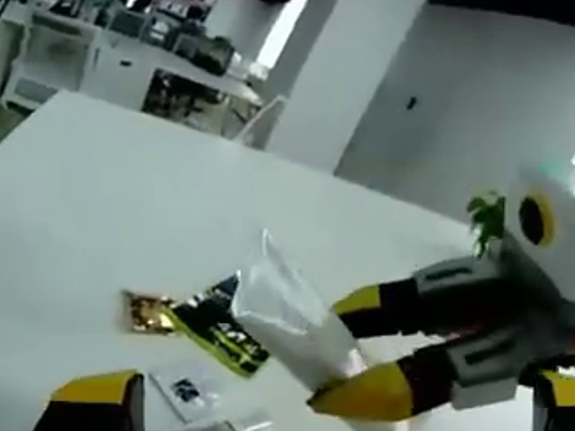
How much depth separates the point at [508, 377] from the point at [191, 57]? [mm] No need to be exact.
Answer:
Approximately 2976 millimeters
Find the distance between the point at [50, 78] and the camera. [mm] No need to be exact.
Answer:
Approximately 1542 millimeters
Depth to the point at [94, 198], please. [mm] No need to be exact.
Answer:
Approximately 533 millimeters
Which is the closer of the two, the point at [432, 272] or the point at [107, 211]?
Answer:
The point at [432, 272]
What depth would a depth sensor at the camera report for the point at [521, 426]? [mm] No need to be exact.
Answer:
Approximately 421 millimeters
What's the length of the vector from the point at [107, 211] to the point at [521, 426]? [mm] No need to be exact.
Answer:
Approximately 708 millimeters
